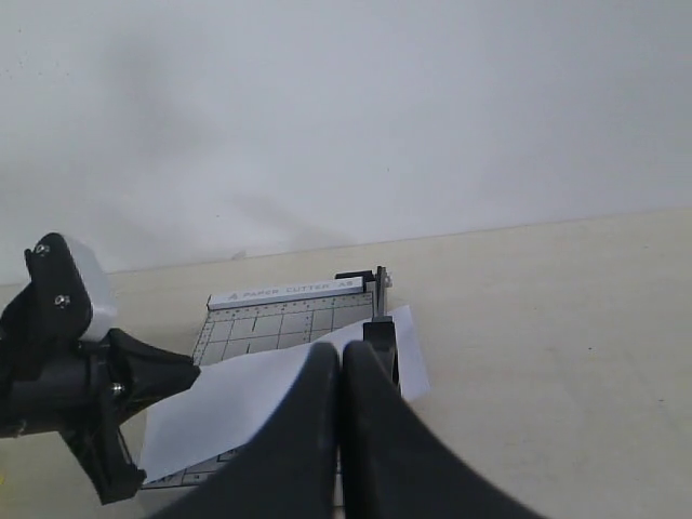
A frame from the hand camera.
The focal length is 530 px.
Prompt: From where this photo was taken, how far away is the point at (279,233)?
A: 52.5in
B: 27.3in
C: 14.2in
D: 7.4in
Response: B

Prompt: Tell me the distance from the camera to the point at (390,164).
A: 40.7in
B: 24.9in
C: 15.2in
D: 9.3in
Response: B

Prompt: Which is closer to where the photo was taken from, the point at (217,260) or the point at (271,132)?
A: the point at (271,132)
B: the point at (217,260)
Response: A

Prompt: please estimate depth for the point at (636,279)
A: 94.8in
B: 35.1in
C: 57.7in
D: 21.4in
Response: D

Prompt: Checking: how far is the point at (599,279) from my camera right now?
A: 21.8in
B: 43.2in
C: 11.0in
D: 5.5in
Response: A

